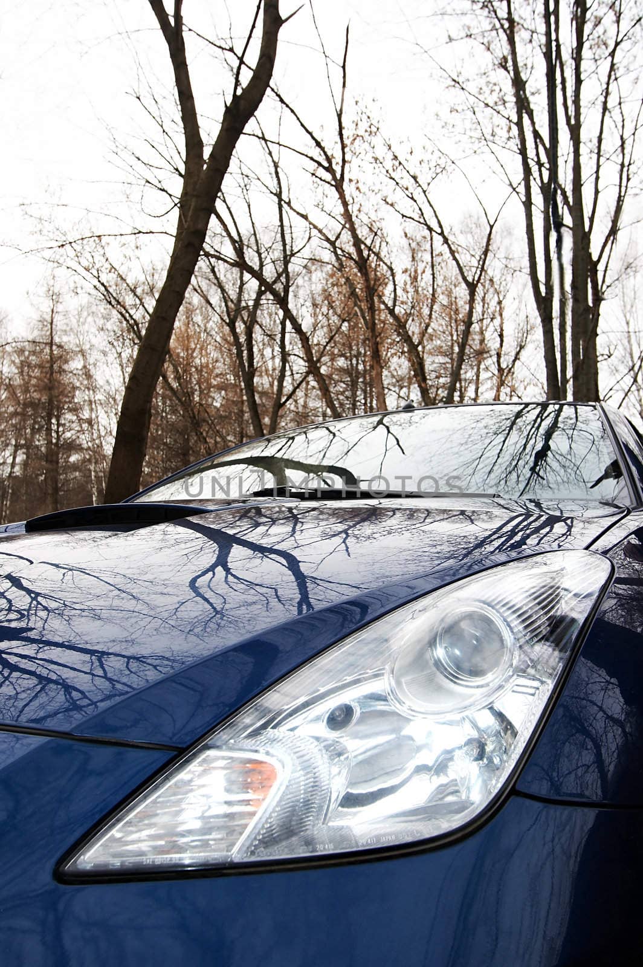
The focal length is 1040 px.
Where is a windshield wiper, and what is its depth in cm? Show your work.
Location: (355, 493)
Opposite edges: (251, 493), (500, 495)
Apparent size = sqrt((500 - 251)**2 + (495 - 493)**2) = 249 px
Physical size ~ 61.1 cm
Depth = focal length * physical size / apparent size = 1040 * 61.1 / 249 = 255.2 cm
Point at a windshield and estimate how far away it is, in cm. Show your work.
Location: (423, 457)
Opposite edges: (141, 496), (609, 446)
Apparent size = sqrt((609 - 141)**2 + (496 - 446)**2) = 471 px
Physical size ~ 122.7 cm
Depth = focal length * physical size / apparent size = 1040 * 122.7 / 471 = 270.9 cm
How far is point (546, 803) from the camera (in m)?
1.41
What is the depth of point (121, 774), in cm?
142.4
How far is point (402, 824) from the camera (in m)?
1.39
